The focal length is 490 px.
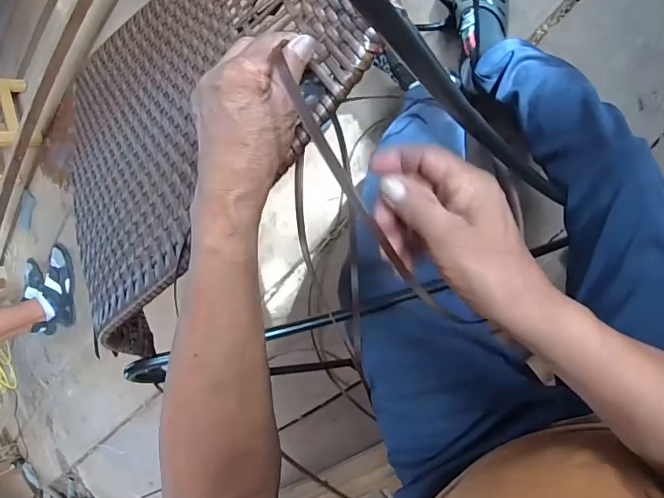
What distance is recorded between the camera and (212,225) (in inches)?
11.43

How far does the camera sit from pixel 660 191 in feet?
1.184

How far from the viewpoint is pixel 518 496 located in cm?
31.5

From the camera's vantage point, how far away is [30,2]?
1349mm

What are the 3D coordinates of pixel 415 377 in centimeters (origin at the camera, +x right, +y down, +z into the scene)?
(8.8, 13.5, 49.0)

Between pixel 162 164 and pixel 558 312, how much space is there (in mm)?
337

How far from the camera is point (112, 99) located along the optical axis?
1.606 ft

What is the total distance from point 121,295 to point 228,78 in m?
0.225

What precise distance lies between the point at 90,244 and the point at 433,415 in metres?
0.401

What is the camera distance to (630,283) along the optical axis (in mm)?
377

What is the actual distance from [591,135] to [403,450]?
0.379 meters

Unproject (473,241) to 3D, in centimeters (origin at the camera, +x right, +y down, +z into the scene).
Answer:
(8.0, -0.3, 26.7)

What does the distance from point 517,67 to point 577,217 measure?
266 mm

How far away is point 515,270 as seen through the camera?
0.265 meters

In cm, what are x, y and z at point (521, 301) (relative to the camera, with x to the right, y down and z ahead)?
(11.0, 3.2, 26.6)

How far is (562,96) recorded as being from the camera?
0.502m

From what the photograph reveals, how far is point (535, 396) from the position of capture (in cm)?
45.3
